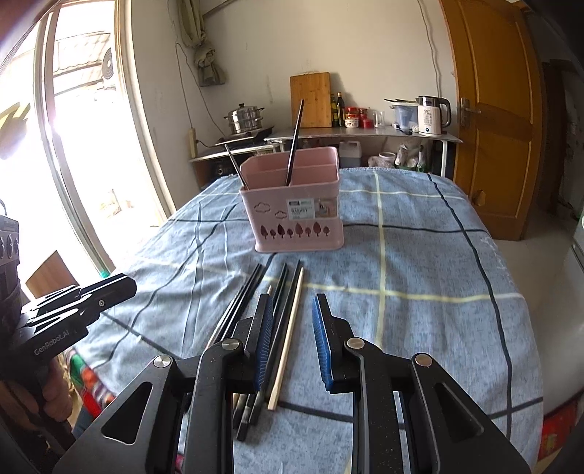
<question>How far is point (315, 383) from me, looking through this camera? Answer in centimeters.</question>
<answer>18.5</answer>
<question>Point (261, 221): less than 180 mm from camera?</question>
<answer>No</answer>
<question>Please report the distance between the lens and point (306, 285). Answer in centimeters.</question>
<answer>29.3</answer>
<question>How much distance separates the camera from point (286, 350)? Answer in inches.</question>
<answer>8.6</answer>
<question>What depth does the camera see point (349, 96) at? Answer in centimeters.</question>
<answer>134.1</answer>
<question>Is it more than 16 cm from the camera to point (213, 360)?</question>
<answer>No</answer>
